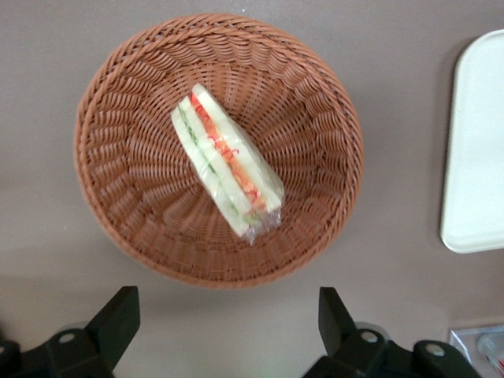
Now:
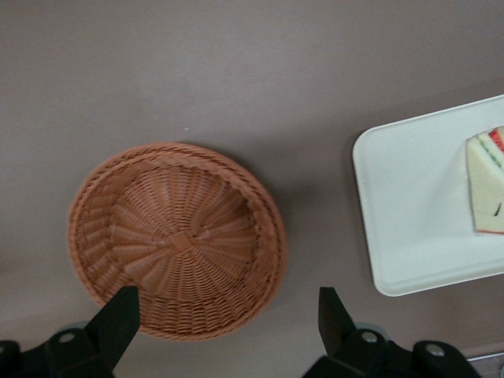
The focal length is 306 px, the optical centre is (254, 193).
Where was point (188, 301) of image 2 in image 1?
[220, 242]
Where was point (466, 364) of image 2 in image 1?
on the gripper
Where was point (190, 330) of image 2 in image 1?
[222, 276]
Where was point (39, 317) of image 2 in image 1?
[32, 250]
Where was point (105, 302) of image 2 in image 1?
[120, 236]
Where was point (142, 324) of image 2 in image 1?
[164, 265]
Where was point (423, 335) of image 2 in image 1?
[477, 296]
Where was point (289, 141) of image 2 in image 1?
[377, 42]
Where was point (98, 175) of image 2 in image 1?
[122, 57]
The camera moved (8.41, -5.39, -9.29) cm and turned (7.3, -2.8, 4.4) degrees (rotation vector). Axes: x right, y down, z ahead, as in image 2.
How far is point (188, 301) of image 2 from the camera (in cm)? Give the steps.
Match in image 1: (220, 242)
Lens distortion: small
With the camera's turn undone = (220, 242) rotated by (-7.3, 2.8, -4.4) degrees = (240, 285)
Disparity in x = 240 - 188 = 52 px
Pixels from centre = 240 - 254 = -14 px
Depth = (focal length * move right - pixels from centre * move ahead) / disparity = (306 * 8.41 - (-14) * (-9.29)) / 52 = (2573.46 - 130.06) / 52 = 2443.4 / 52 = 47.0 cm
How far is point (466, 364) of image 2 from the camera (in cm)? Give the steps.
Match in image 1: it moves with the camera, so can't triangulate
Estimated depth ≈ 9.0 cm
